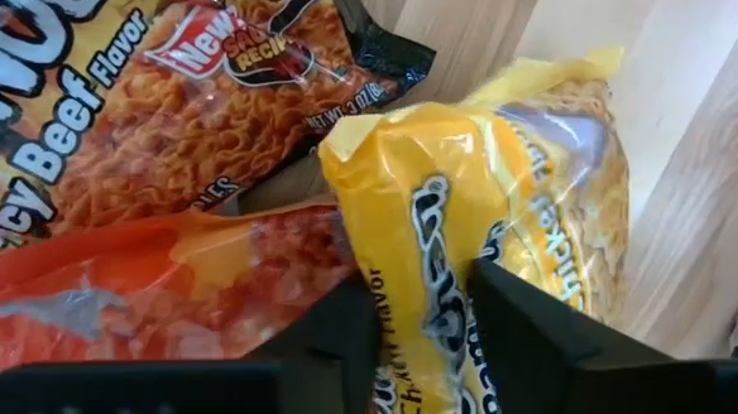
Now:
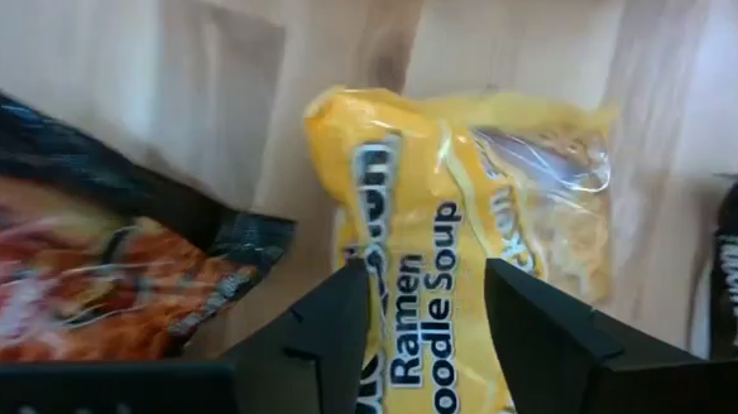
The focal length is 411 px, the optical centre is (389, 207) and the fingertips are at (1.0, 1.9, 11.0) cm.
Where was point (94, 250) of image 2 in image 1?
[280, 8]
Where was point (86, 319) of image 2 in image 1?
[255, 81]
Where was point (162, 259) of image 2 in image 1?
[319, 48]
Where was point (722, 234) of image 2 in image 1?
out of view
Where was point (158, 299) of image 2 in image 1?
[317, 78]
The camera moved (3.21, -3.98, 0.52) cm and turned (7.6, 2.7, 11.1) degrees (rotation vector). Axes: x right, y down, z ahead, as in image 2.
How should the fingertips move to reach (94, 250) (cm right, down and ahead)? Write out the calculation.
In image 1: (280, 8)
Lens distortion: small
With the camera's turn undone = (280, 8) rotated by (-7.6, -2.7, -11.1) degrees = (235, 94)
Disparity in y = 94 − 250 = -156 px
Pixels from centre = 94 − 207 = -113 px
Depth = (focal length × move down − pixels from centre × move ahead) ÷ disparity = (411 × (-3.98) − (-113) × 0.52) ÷ (-156) = (-1635.78 − (-58.76)) ÷ (-156) = -1577.02 ÷ (-156) = 10.1 cm
Right of the camera = (x − centre x) × depth ÷ focal length = (94 − 389) × 10.1 ÷ 411 = -7.2 cm
Down from the camera = (y − centre y) × depth ÷ focal length = (250 − 207) × 10.1 ÷ 411 = 1.1 cm
Offset = (right, down, depth) − fingertips = (-7.2, 1.1, 10.1) − (1.0, 1.9, 11.0) = (-8.2, -0.8, -0.9) cm
Is that point where the fingertips would close? no
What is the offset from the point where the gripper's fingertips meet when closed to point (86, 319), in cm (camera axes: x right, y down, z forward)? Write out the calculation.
In image 1: (255, 81)
Lens distortion: small
With the camera's turn undone = (255, 81) rotated by (-7.6, -2.7, -11.1) degrees = (221, 166)
Disparity in y = 166 − 319 = -153 px
Pixels from centre = 166 − 207 = -41 px
Depth = (focal length × move down − pixels from centre × move ahead) ÷ disparity = (411 × (-3.98) − (-41) × 0.52) ÷ (-153) = (-1635.78 − (-21.32)) ÷ (-153) = -1614.46 ÷ (-153) = 10.6 cm
Right of the camera = (x − centre x) × depth ÷ focal length = (86 − 389) × 10.6 ÷ 411 = -7.8 cm
Down from the camera = (y − centre y) × depth ÷ focal length = (319 − 207) × 10.6 ÷ 411 = 2.9 cm
Offset = (right, down, depth) − fingertips = (-7.8, 2.9, 10.6) − (1.0, 1.9, 11.0) = (-8.8, 1.0, -0.4) cm
Is that point where the fingertips would close? no
